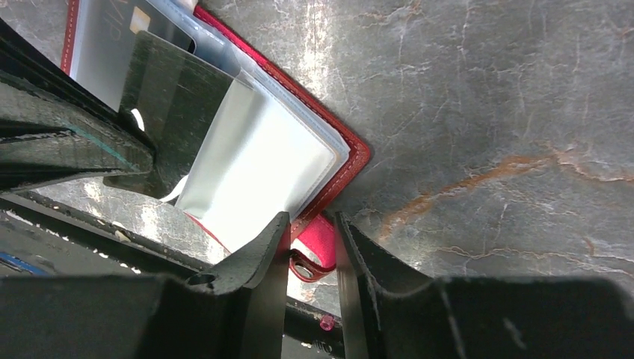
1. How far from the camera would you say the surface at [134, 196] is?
0.205 m
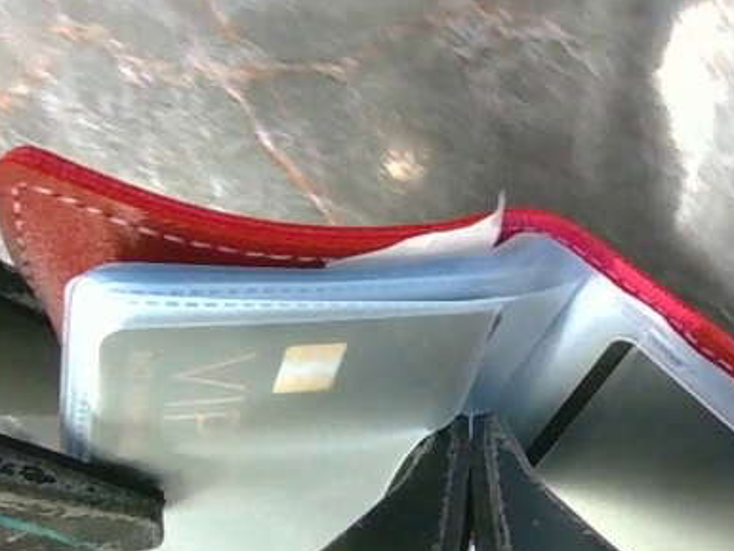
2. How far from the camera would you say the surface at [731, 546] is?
0.120 m
